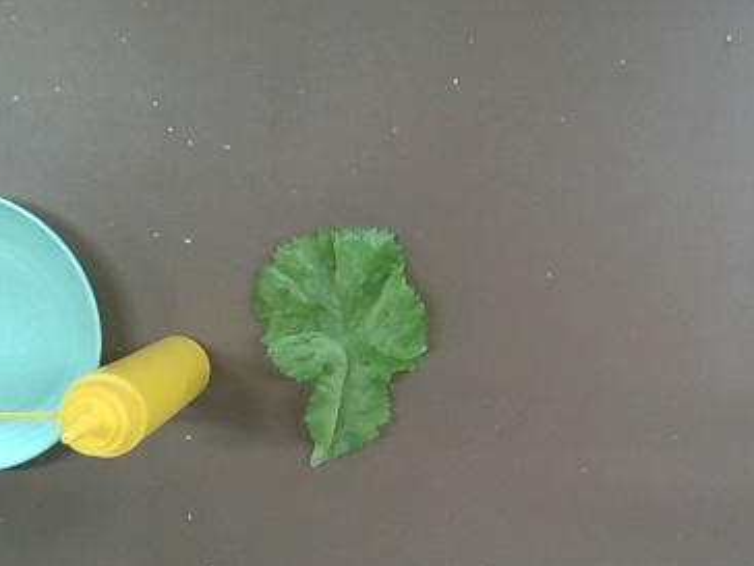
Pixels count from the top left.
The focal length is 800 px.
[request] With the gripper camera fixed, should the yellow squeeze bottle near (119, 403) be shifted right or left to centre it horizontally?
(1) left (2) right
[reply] 2
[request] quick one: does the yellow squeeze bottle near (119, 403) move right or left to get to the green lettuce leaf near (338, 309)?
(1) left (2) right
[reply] 2
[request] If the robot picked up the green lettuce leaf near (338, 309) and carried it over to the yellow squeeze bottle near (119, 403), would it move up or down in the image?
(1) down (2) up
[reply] 1
